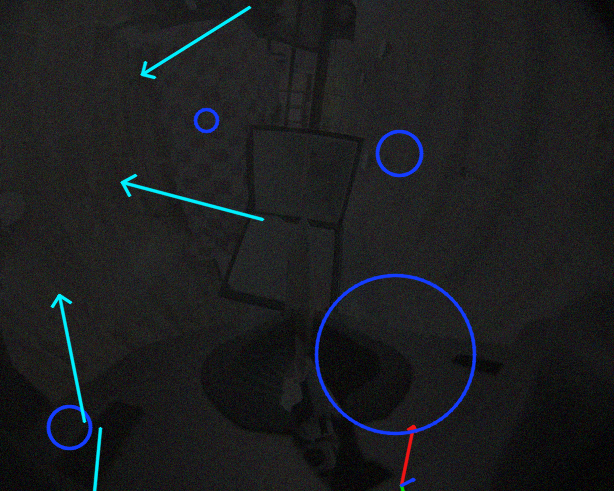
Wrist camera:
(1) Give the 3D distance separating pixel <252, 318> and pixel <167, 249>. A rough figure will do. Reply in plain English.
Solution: The actual distance between pixel <252, 318> and pixel <167, 249> is close to 143 cm.
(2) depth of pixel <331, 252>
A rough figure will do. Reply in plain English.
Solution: Pixel <331, 252> is at a depth of 69 cm.
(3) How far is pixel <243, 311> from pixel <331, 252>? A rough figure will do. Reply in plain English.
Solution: The Euclidean distance from pixel <243, 311> to pixel <331, 252> measures 284 cm.
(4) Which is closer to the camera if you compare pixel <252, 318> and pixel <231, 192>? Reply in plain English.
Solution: Between pixel <252, 318> and pixel <231, 192>, the one that comes first in depth is pixel <252, 318>.
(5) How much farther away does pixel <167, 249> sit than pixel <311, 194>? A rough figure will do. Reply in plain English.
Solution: The difference in camera distance, pixel <167, 249> minus pixel <311, 194>, is 14 cm.
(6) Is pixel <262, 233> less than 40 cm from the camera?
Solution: No.
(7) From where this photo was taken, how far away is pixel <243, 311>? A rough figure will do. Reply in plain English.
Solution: In camera coordinates, pixel <243, 311> has a depth of 288 cm.
